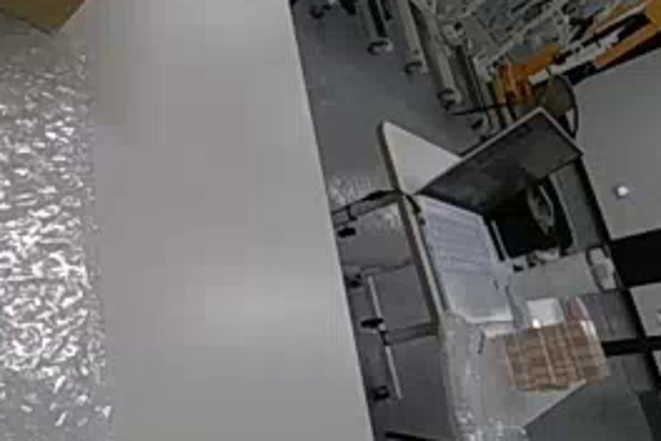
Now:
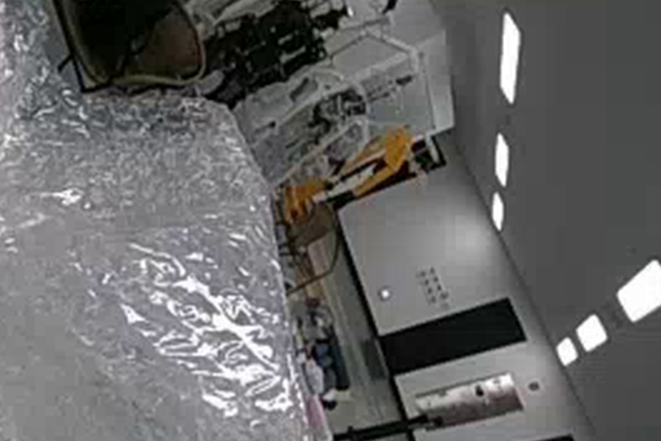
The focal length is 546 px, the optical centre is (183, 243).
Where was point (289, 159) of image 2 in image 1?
[509, 28]
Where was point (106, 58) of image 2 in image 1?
out of view
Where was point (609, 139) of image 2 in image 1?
out of view
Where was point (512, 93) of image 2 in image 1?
out of view
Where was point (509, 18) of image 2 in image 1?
out of view
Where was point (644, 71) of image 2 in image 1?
out of view
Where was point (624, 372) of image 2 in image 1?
out of view
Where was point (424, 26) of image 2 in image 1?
out of view
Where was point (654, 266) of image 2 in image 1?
out of view
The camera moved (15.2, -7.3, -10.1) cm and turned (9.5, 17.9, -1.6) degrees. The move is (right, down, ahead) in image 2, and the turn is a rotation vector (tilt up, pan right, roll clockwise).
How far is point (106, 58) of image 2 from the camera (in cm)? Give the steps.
In image 1: out of view, so can't triangulate
Estimated depth ≈ 214.8 cm
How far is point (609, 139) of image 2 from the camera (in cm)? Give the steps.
In image 1: out of view, so can't triangulate
Estimated depth ≈ 385.4 cm
